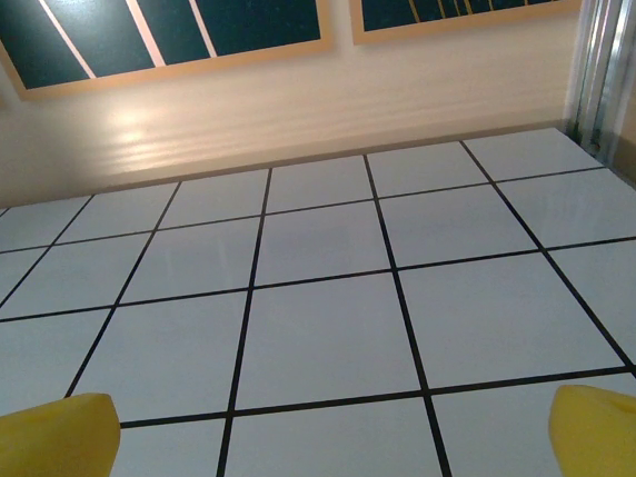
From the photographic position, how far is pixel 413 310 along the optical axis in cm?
26.6

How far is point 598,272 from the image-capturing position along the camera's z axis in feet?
0.885

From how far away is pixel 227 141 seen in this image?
1.593 ft

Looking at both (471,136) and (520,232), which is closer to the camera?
(520,232)

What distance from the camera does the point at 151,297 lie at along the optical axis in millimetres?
316

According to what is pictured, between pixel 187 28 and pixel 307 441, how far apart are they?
0.394 metres

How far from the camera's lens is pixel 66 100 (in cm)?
46.0

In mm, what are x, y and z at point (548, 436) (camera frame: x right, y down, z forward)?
(102, 87, 189)

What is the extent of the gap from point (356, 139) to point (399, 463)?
36.3 cm

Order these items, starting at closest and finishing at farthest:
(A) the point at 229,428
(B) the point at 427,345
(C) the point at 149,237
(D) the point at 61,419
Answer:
(D) the point at 61,419, (A) the point at 229,428, (B) the point at 427,345, (C) the point at 149,237

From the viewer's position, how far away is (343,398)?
222mm

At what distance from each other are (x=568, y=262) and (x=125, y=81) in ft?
1.429

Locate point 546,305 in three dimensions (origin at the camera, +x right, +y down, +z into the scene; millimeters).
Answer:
(134, 39, 254)

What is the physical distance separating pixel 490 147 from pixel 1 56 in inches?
19.44

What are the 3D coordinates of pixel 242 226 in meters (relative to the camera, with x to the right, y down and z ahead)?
(-0.065, -0.010, 0.380)

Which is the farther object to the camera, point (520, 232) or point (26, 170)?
point (26, 170)

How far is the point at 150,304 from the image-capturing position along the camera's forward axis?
31.0 centimetres

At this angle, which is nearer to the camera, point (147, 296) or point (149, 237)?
point (147, 296)

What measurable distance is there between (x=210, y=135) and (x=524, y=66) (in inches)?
13.28

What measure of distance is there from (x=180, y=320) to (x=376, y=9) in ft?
1.115

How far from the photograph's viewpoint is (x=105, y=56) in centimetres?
44.0

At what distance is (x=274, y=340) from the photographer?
0.262 metres

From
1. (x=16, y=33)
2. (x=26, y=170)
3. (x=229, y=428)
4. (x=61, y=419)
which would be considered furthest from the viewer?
(x=26, y=170)
